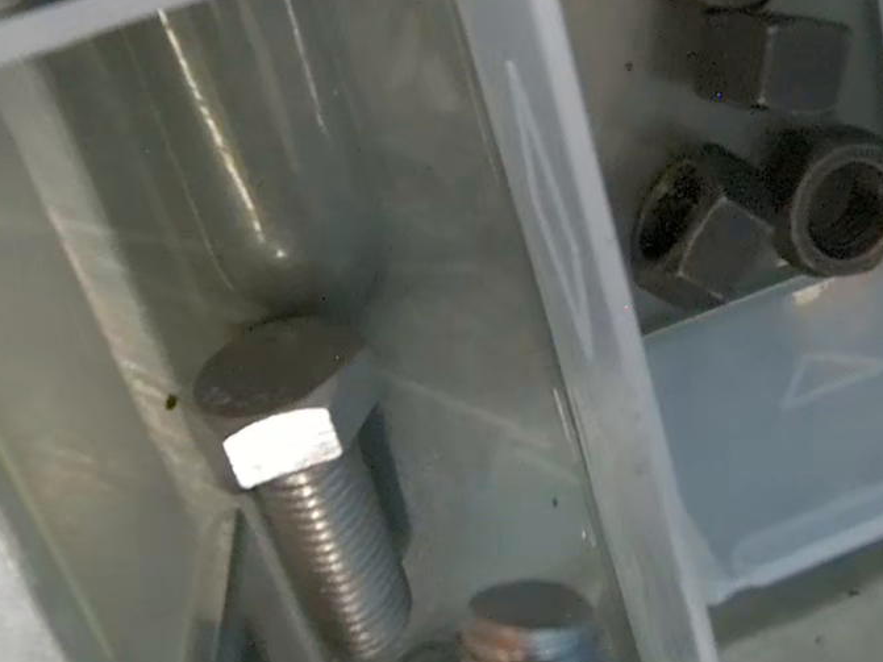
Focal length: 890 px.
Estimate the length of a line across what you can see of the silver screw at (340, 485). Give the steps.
True span ≈ 4.7 cm
Endpoints: (245, 334), (410, 596)
Apparent span = √((410 − 245)² + (596 − 334)²) = 310 px
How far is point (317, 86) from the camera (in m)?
0.127
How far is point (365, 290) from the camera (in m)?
0.138
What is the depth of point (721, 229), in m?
0.124
